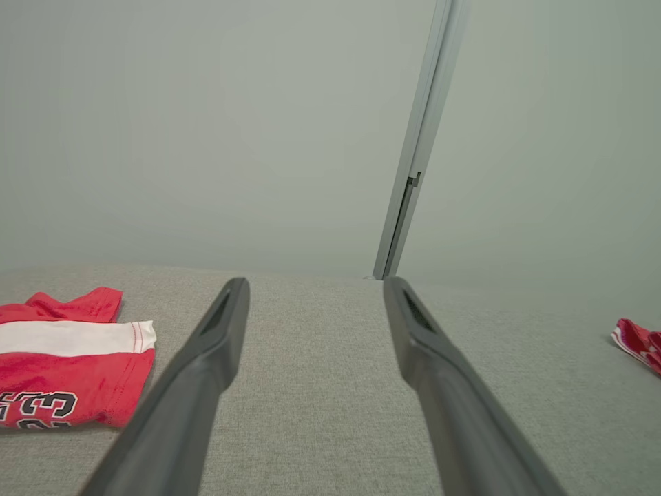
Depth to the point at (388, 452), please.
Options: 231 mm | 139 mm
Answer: 231 mm
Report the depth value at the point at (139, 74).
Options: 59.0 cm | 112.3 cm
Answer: 59.0 cm
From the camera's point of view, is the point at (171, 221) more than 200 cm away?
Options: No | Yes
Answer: No
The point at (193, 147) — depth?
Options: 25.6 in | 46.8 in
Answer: 25.6 in
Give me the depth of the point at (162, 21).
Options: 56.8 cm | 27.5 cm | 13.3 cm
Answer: 56.8 cm
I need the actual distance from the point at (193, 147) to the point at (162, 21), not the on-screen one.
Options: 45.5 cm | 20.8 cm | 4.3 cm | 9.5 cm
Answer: 20.8 cm
